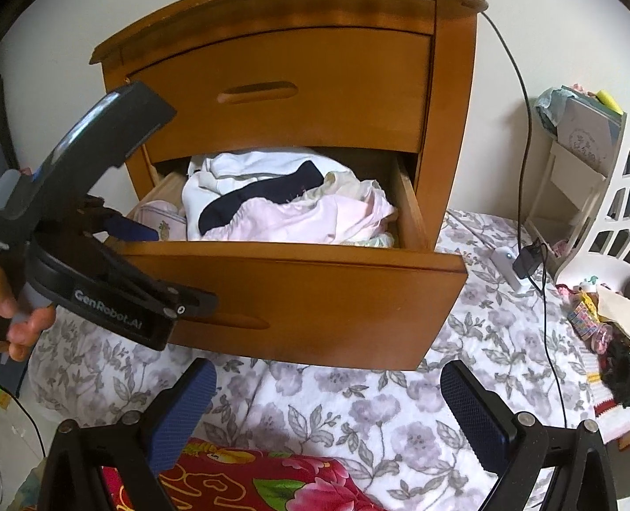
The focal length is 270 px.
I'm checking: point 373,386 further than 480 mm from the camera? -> No
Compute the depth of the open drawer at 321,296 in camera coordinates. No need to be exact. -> 182 mm
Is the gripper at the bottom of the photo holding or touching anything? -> The gripper's jaws are open and nothing is held between them.
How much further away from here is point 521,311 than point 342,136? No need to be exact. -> 123 mm
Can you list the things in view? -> A wooden chest of drawers, folded clothes, a floral sheet, a red fabric with a pink flower, a black cable with a plug, a white rack with items on it, a hand, a black handheld device and two black gripper jaws.
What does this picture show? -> A wooden chest stands on a flower-patterned sheet with one drawer pulled open and full of clothes, while black gripper jaws reach in from the bottom and a hand is on a black device at the left.
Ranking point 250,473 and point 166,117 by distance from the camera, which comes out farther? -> Point 250,473
